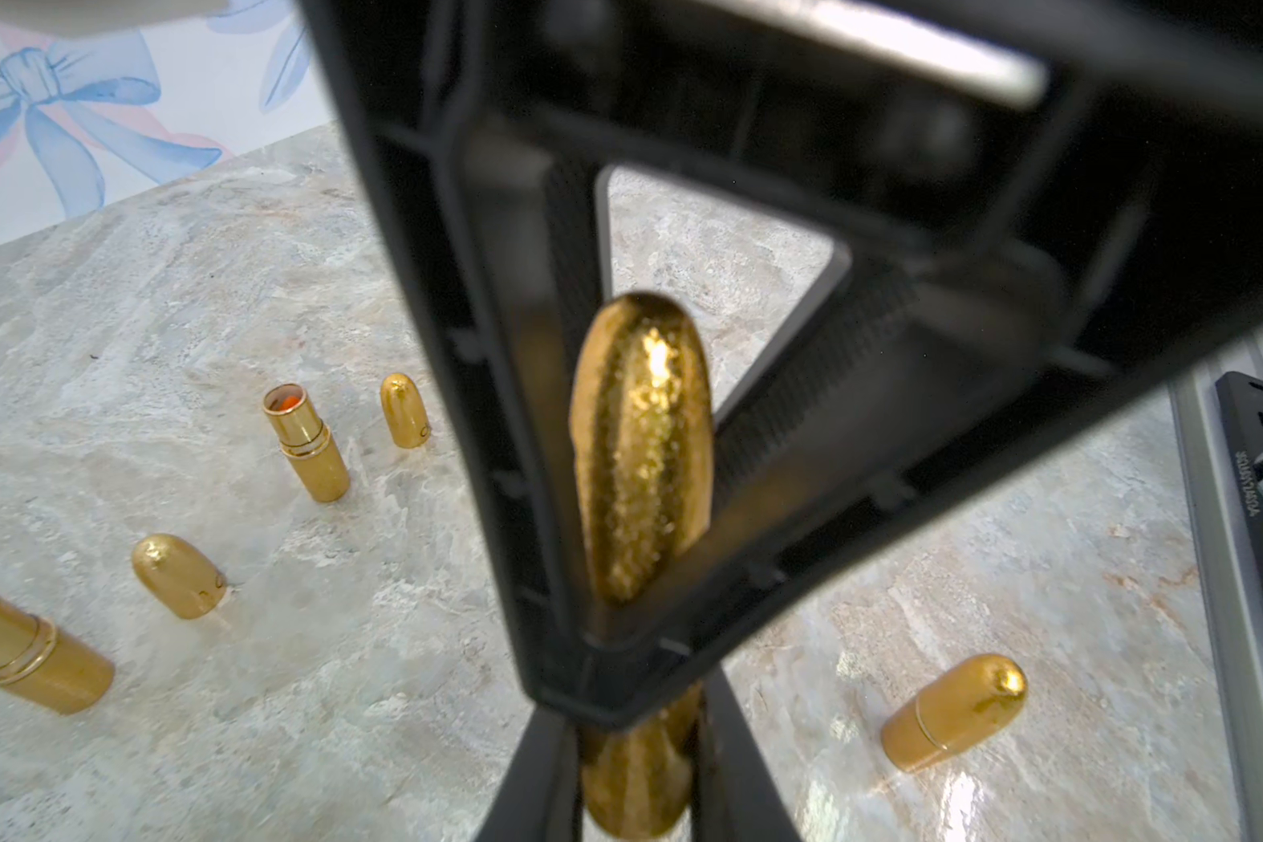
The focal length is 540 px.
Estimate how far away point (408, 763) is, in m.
0.193
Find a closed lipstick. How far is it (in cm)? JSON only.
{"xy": [955, 712], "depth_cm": 17.1}
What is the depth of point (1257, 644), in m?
0.250
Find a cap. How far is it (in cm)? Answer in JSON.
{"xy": [405, 413], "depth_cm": 27.1}
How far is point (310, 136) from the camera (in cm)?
49.5
